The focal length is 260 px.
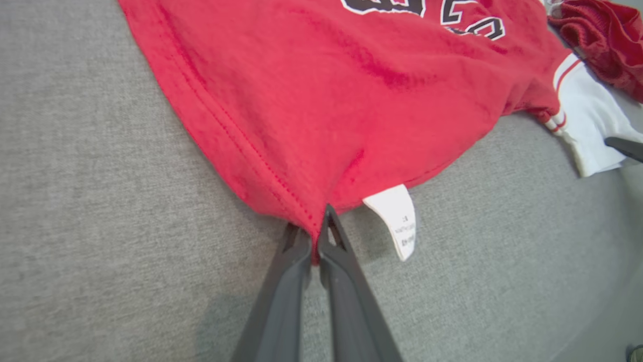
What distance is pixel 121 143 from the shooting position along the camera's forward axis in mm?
108

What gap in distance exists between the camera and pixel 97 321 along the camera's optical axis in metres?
0.084

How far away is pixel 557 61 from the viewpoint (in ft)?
0.851

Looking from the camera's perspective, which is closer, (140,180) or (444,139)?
(140,180)

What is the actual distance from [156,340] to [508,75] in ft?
0.815

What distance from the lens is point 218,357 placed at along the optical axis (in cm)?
9.3

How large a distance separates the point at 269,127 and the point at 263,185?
0.093 ft

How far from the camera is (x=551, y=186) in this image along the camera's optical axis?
0.661ft

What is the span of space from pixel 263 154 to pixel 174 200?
0.040 metres

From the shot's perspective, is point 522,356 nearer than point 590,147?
Yes

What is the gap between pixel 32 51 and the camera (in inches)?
4.44

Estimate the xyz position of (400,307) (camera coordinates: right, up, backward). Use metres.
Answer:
(0.038, -0.061, -0.125)

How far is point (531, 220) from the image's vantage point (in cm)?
18.1

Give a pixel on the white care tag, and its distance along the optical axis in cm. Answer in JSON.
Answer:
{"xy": [396, 223], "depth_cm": 11.5}

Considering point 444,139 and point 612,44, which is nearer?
point 444,139

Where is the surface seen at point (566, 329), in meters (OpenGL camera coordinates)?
(0.158, -0.095, -0.158)

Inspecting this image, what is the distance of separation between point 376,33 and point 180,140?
139 mm

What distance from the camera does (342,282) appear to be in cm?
6.9
